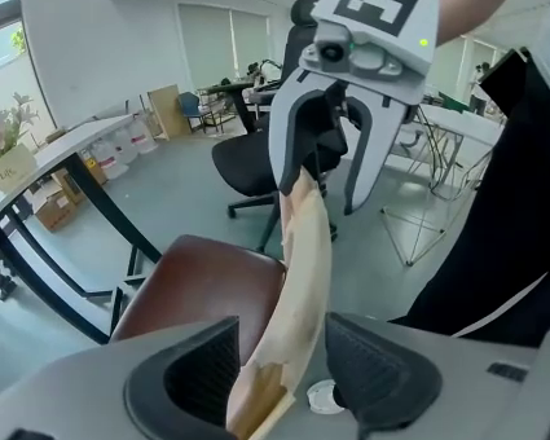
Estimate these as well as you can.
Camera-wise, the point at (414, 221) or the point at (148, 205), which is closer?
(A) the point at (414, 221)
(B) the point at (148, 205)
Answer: A
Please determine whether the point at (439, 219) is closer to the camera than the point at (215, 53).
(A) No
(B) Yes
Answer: B
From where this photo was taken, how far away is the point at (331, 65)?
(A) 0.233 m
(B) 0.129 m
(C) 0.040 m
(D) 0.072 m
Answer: B
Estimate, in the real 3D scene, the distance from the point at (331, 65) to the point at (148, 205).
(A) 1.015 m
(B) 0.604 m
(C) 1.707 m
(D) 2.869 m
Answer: C
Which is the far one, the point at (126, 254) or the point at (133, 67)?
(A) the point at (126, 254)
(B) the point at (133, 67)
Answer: B
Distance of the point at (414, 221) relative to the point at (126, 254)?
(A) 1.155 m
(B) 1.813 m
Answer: B
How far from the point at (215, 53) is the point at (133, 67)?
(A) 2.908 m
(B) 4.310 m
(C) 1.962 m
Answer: C
